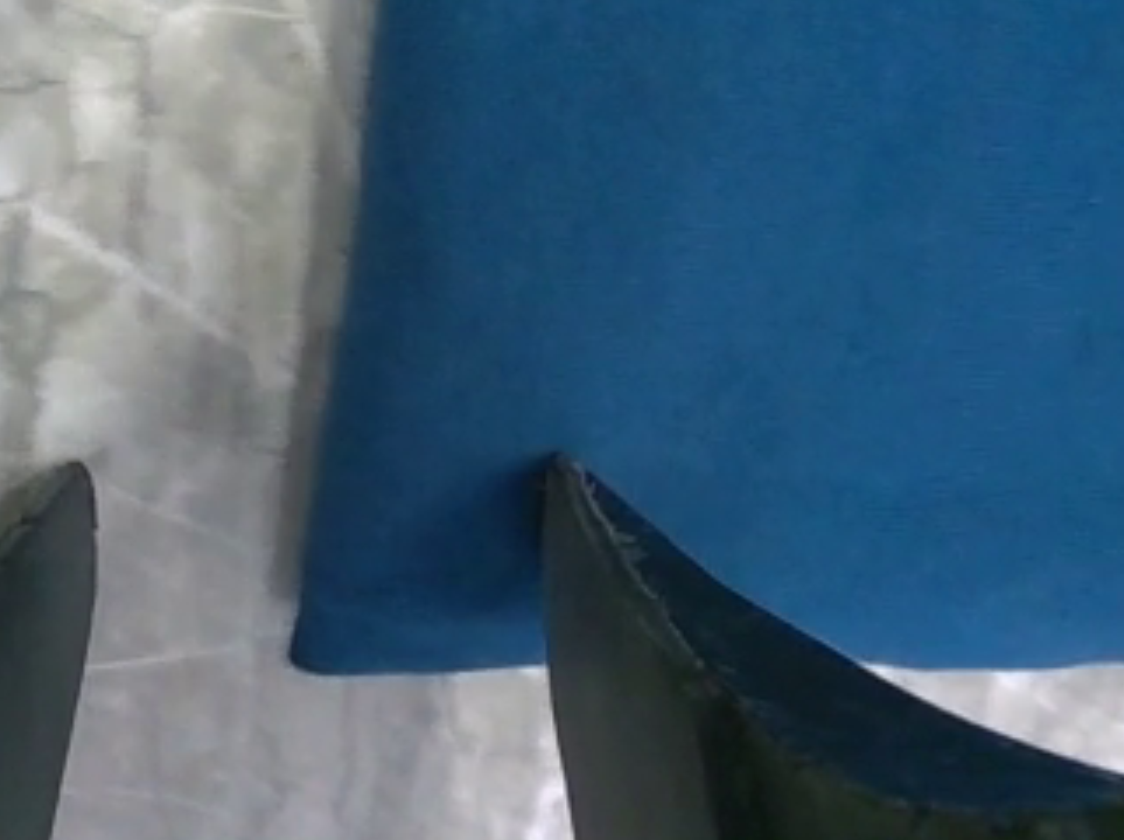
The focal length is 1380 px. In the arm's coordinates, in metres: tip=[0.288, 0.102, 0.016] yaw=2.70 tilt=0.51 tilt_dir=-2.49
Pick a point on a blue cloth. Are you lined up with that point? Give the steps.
Blue cloth: pixel (912, 124)
Going straight down, the gripper lands at: (301, 471)
Error right in the picture ~ 0.068 m
Error up in the picture ~ 0.037 m
Picture right, in the arm's axes = (cos(yaw), sin(yaw)) = (cos(2.70), sin(2.70)) = (-0.904, 0.427)
Picture up, in the arm's axes = (-sin(yaw), cos(yaw)) = (-0.427, -0.904)
Move = error right * picture right + error up * picture up = 0.068 * (-0.904, 0.427) + 0.037 * (-0.427, -0.904) = (-0.077, -0.004) m
New position = tip + move = (0.288, 0.102) + (-0.077, -0.004) = (0.211, 0.098) m
Distance to move = sqrt((-0.077)**2 + (-0.004)**2) = 0.077 m
Lined up (within 0.02 m)? 0.077 >= 0.02, so no
